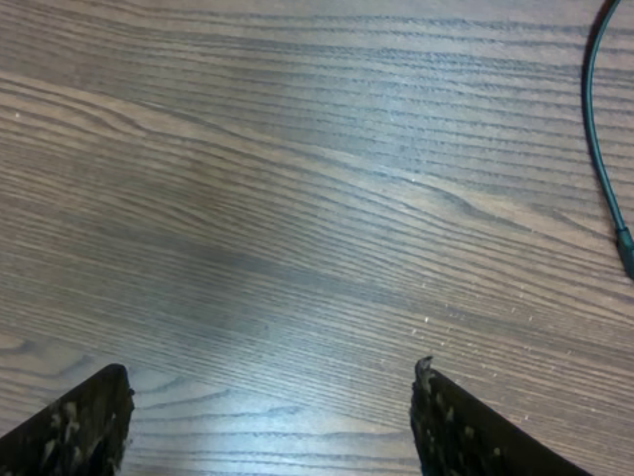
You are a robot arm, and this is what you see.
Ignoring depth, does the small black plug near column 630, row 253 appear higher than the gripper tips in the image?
Yes.
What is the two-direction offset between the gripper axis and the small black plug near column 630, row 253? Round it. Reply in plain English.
It's 8 inches right and 2 inches down in the gripper's frame.
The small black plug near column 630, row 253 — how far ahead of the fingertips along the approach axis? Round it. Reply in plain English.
It's 6 inches.
